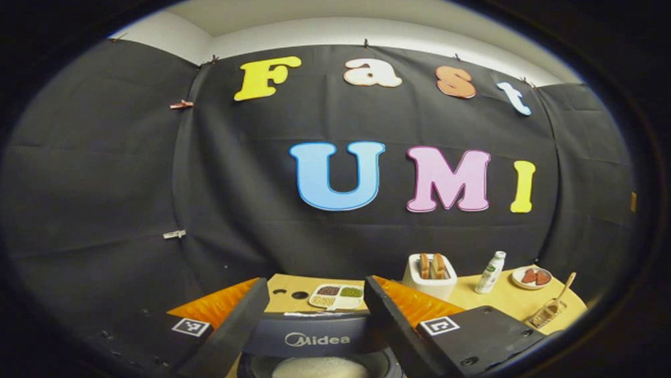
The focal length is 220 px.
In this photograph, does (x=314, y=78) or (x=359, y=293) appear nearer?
(x=359, y=293)

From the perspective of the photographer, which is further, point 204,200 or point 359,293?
point 204,200

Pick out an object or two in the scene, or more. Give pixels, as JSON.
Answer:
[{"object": "plate", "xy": [531, 277]}, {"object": "spoon", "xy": [570, 282]}]

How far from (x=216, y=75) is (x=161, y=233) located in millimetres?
849

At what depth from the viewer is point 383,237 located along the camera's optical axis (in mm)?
776

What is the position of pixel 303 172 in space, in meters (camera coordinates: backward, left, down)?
(-0.774, 0.116, -0.068)

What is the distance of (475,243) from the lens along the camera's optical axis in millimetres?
740

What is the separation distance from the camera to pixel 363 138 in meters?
0.758

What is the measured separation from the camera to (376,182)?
764 millimetres

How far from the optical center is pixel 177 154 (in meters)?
0.728

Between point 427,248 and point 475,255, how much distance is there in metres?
0.251

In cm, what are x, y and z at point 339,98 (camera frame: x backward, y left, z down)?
(-75.2, -2.3, -39.4)

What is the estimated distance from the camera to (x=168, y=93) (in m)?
0.631

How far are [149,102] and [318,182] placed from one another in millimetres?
815

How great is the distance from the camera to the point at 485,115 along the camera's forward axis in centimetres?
71.9

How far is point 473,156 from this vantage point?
2.405 feet

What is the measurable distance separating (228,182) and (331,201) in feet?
1.385

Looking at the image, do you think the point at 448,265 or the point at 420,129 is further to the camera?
the point at 420,129
